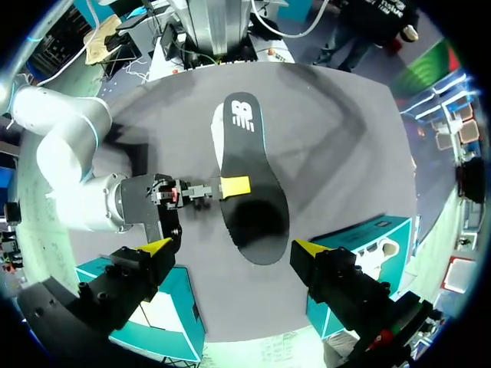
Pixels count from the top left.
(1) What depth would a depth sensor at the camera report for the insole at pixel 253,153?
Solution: around 21.8 centimetres
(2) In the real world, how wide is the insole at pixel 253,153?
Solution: around 7.4 centimetres
